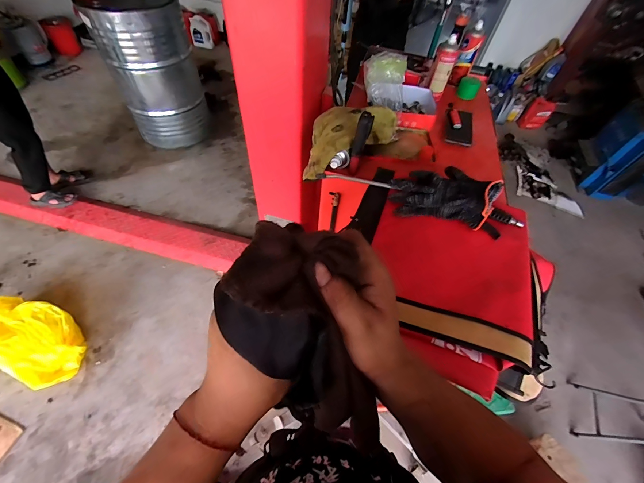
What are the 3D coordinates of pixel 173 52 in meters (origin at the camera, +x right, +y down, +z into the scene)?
(-0.988, -1.260, 1.877)

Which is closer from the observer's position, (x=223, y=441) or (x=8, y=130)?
(x=223, y=441)

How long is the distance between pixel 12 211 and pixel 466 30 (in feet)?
8.594

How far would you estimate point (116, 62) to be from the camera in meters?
1.805

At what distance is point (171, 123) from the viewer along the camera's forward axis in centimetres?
217.2

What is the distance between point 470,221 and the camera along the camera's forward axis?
52.8 centimetres

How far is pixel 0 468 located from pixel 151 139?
78.84 inches

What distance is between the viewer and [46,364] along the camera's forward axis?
46.81 inches

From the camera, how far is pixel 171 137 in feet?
7.343

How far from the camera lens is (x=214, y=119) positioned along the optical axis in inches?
94.47

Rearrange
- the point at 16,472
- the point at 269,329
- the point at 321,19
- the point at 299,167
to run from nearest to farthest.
the point at 269,329 < the point at 321,19 < the point at 299,167 < the point at 16,472

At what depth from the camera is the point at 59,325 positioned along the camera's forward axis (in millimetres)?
1285

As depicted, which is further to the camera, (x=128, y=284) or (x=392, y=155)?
(x=128, y=284)

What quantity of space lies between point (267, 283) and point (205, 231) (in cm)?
172.0

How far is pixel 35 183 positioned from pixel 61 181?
0.256 metres

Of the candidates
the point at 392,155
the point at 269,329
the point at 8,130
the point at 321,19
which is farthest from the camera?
the point at 8,130

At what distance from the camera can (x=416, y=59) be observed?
99.3 centimetres

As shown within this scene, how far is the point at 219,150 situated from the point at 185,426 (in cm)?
251.8

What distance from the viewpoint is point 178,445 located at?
0.654ft

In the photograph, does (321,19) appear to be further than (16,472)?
No

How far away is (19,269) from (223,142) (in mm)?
1556

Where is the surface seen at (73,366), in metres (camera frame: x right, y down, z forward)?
(-1.138, 0.574, 1.291)

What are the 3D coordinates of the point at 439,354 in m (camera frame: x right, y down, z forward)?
(0.168, 0.162, 0.405)
